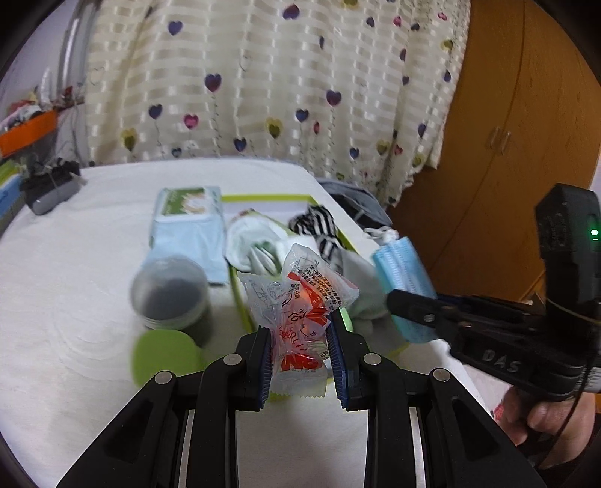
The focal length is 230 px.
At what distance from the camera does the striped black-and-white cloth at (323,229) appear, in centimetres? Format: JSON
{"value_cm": 29.5}
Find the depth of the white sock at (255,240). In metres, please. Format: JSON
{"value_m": 0.225}
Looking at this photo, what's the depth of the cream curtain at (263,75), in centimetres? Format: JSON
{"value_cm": 54.5}
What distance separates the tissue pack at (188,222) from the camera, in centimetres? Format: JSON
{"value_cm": 21.2}
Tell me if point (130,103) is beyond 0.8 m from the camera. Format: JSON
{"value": false}
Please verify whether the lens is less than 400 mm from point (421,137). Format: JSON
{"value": false}
